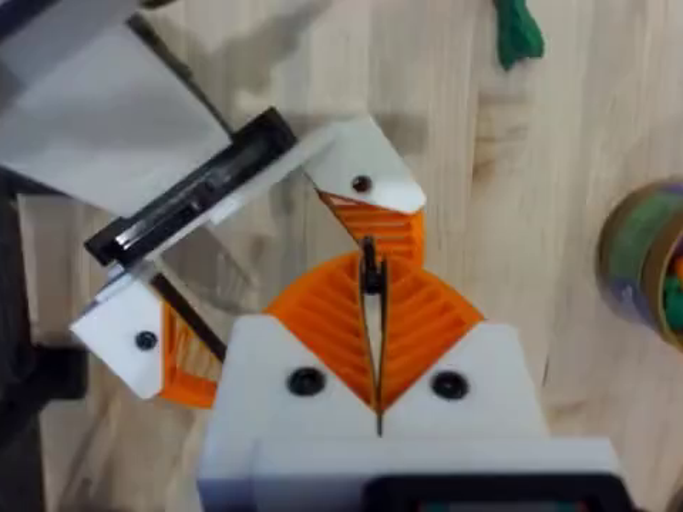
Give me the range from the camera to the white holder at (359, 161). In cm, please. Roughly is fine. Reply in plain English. The white holder at (359, 161) lies at roughly 24 centimetres from the camera.
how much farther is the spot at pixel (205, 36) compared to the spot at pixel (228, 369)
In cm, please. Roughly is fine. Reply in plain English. The spot at pixel (205, 36) is farther from the camera than the spot at pixel (228, 369) by 25 centimetres.
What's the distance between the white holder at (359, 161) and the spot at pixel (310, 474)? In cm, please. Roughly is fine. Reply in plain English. The white holder at (359, 161) and the spot at pixel (310, 474) are 16 centimetres apart.
